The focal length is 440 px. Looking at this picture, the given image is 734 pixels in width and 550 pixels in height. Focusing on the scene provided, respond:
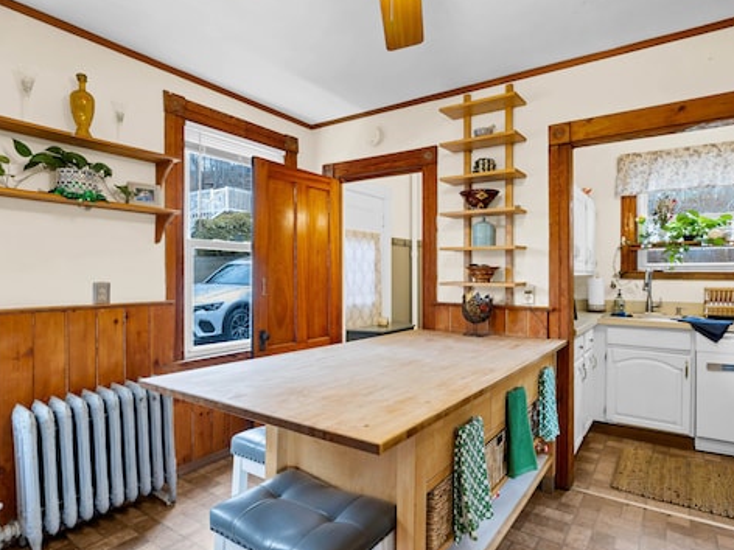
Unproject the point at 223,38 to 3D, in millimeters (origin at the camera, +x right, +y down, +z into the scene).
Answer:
(-762, -1278, 2507)

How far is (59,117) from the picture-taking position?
2.46m

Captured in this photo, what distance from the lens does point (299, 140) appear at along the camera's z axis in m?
3.76

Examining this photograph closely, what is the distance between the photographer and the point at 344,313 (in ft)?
12.5

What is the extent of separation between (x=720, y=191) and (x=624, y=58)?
200 cm

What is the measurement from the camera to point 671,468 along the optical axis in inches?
108

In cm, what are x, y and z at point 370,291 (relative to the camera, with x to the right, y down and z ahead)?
(6, 18, 469)

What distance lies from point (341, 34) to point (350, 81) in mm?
567

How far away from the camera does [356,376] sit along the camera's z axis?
1.71 meters

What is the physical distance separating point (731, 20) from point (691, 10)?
26 centimetres

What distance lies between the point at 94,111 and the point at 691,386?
4.17 m

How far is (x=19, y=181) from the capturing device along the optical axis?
231cm

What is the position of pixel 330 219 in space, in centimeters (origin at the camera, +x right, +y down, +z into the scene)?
(-28, -44, 363)

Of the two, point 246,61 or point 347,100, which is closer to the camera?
point 246,61

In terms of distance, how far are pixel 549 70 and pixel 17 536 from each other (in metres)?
3.69

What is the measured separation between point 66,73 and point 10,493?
2094 mm

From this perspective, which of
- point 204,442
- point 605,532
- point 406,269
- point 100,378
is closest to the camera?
point 605,532

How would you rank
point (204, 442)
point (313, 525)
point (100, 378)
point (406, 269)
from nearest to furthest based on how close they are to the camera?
point (313, 525) → point (100, 378) → point (204, 442) → point (406, 269)

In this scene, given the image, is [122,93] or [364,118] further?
[364,118]

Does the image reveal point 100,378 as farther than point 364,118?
No

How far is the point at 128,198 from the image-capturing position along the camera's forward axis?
2.61 meters

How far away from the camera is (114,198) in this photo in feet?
8.65

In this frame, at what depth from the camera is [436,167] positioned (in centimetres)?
311
